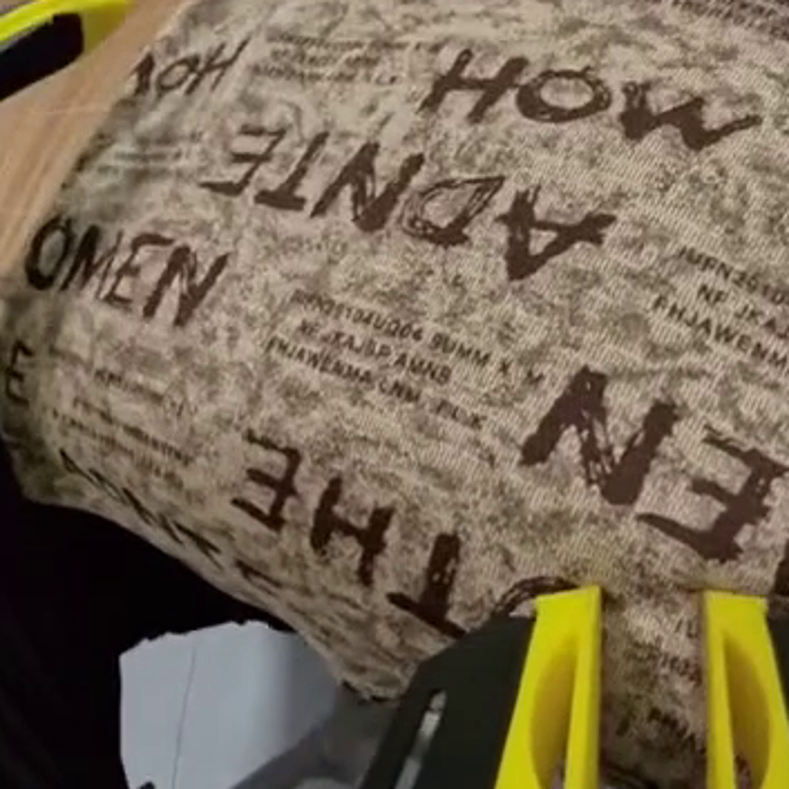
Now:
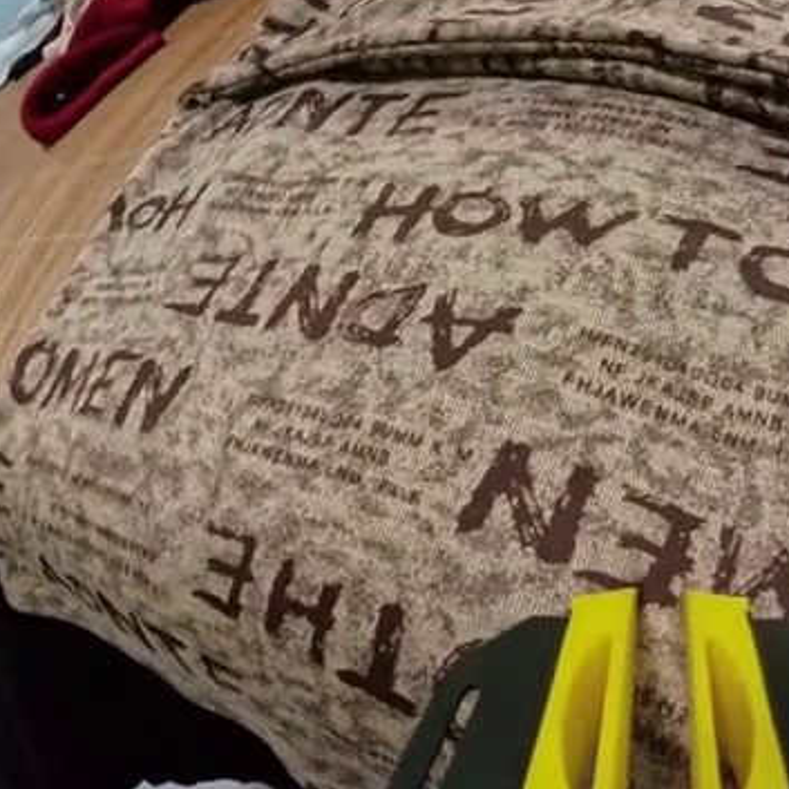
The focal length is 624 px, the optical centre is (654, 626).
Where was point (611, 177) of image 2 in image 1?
[734, 73]
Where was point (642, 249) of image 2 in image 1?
[761, 162]
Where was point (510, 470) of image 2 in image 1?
[583, 400]
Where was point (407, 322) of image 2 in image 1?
[479, 220]
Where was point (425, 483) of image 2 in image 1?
[489, 408]
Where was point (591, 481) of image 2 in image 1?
[670, 420]
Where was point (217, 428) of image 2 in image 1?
[259, 327]
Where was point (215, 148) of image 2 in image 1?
[259, 0]
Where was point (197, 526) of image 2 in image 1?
[236, 433]
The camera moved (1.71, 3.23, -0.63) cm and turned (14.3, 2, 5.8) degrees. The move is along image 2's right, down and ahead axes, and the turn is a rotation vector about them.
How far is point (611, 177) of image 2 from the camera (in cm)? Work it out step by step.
In image 1: (734, 73)
Lens distortion: too large to triangulate
Depth ~ 21.3 cm
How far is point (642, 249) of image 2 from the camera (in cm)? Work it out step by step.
In image 1: (761, 162)
Lens distortion: too large to triangulate
Depth ~ 20.7 cm
